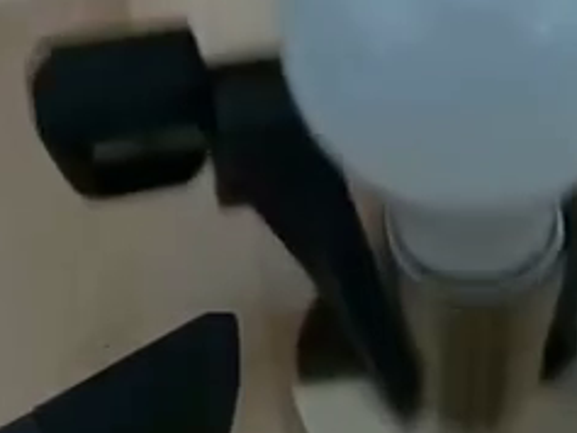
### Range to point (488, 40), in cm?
~10.6 centimetres

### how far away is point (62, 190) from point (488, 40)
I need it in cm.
~22.9 centimetres

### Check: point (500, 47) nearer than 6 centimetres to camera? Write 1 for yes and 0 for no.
0

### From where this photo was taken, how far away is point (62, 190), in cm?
~30.6 centimetres

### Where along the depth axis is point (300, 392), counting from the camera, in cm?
~22.7 centimetres

